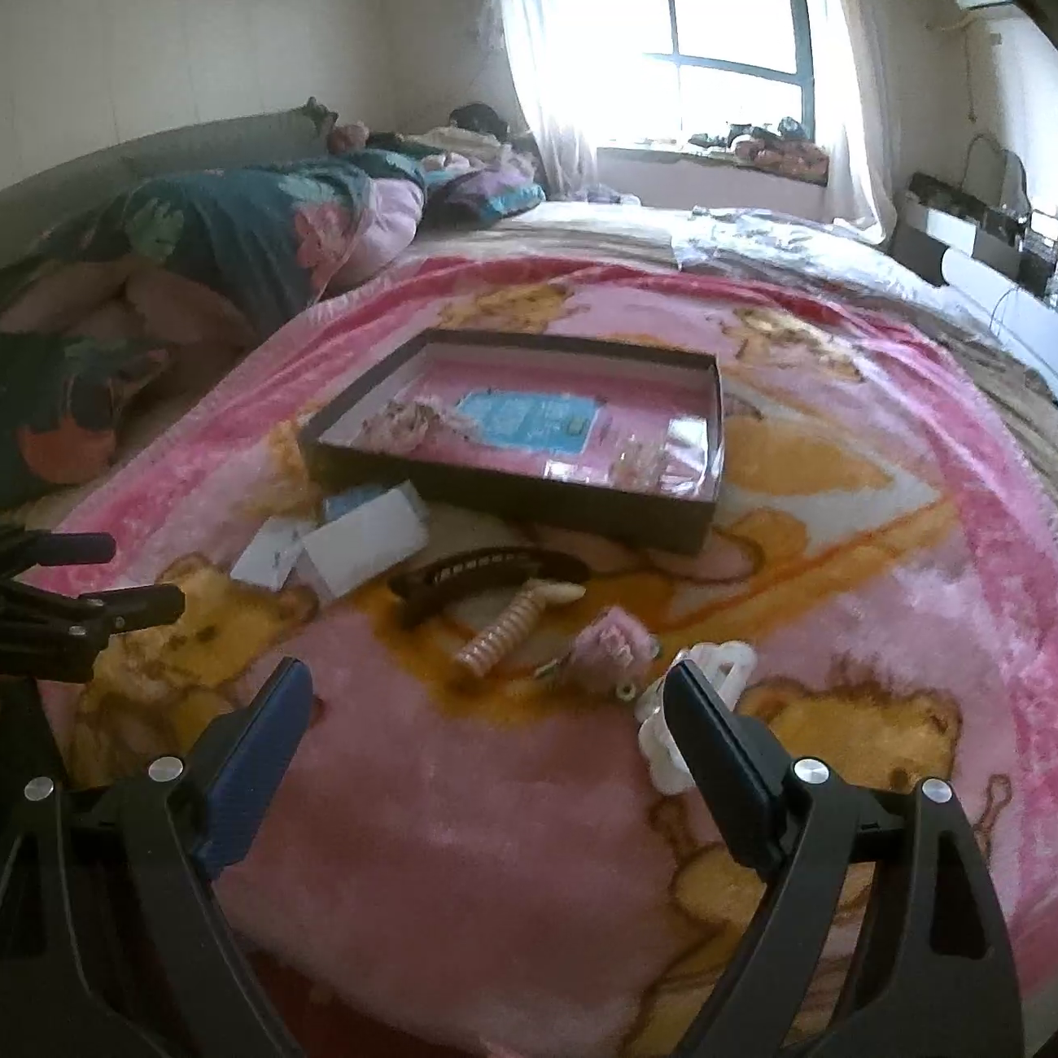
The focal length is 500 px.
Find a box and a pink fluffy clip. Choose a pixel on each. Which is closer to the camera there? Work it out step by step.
Box: pixel (557, 405), depth ≈ 41.7 cm
Pink fluffy clip: pixel (612, 655), depth ≈ 20.8 cm
Compare the depths: 20.8 < 41.7
Answer: pink fluffy clip
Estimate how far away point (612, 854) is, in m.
0.168
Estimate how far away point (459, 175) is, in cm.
122.9
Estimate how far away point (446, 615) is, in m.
0.266
